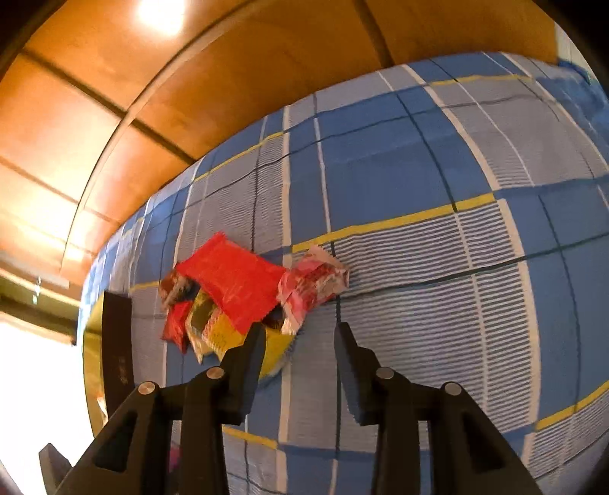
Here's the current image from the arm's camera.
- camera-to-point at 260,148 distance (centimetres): 25.6
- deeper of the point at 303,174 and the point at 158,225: point at 158,225
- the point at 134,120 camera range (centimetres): 26.7
